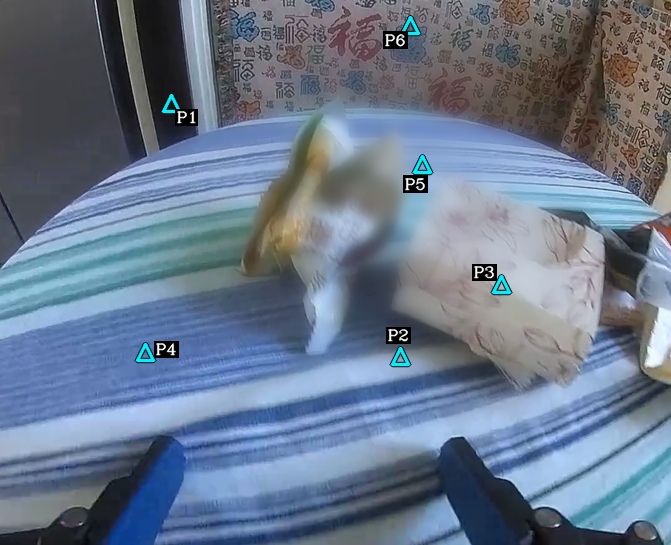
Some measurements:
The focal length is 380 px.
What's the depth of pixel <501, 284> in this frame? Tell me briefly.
About 126 mm.
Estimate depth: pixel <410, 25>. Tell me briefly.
About 709 mm from the camera.
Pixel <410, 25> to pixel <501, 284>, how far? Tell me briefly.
My estimate is 819 mm.
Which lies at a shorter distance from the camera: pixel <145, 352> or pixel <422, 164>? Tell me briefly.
Pixel <145, 352>, I think.
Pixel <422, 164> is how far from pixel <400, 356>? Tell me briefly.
Approximately 181 mm.
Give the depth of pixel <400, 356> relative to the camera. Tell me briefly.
Looks like 147 mm.
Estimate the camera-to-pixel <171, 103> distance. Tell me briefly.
Roughly 694 mm from the viewpoint.
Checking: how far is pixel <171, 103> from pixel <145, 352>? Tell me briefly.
Roughly 734 mm in a straight line.
